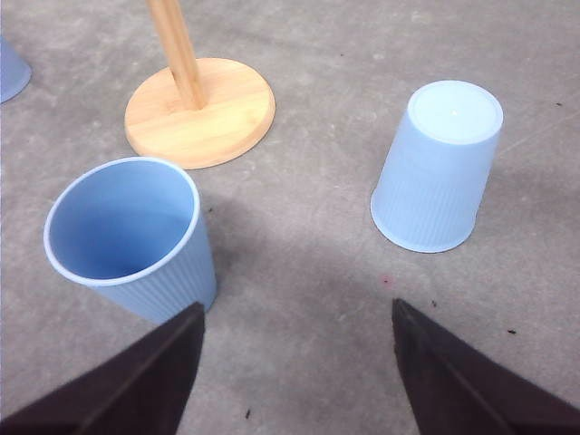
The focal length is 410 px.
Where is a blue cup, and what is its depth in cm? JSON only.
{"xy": [426, 199], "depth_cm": 27.8}
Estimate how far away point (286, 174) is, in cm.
37.1
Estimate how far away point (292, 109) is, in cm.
41.8
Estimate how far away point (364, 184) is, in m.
0.360
